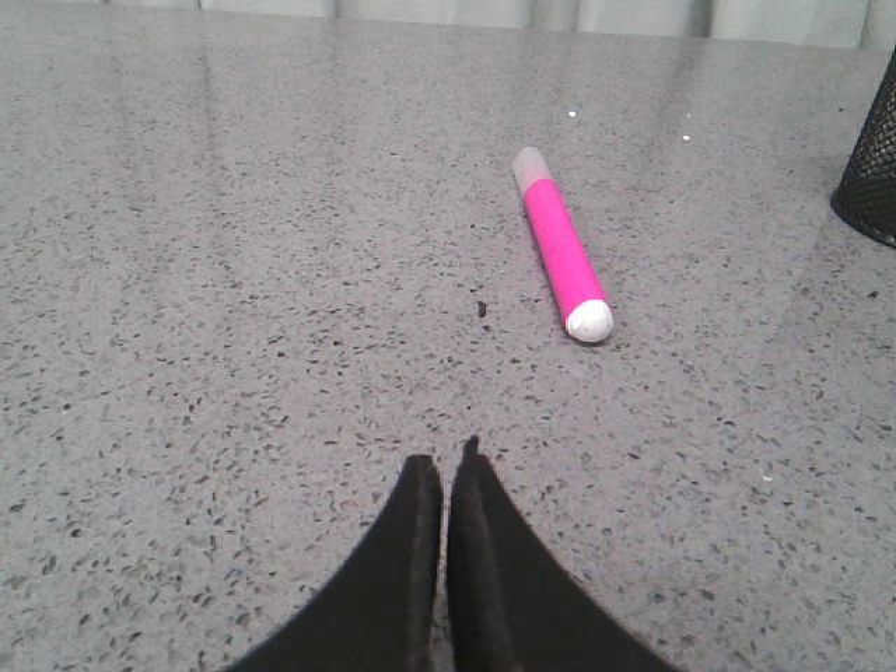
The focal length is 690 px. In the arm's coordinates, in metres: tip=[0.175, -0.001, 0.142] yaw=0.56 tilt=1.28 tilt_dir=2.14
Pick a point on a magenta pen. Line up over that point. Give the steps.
Magenta pen: at (560, 245)
Going straight down, the gripper lands at: (444, 633)
Error right in the image ≈ 0.042 m
Error up in the image ≈ 0.139 m
Image right, in the arm's axes = (cos(yaw), sin(yaw)) = (cos(0.56), sin(0.56)) = (0.847, 0.531)
Image up, in the arm's axes = (-sin(yaw), cos(yaw)) = (-0.531, 0.847)
Move = error right × image right + error up × image up = 0.042 × (0.847, 0.531) + 0.139 × (-0.531, 0.847) = (-0.038, 0.140) m
New position = tip + move = (0.175, -0.001) + (-0.038, 0.140) = (0.137, 0.139) m
Length of the move = √((-0.038)² + 0.140²) = 0.145 m
Lined up to begin with (within 0.02 m)? 0.145 ≥ 0.02, so no
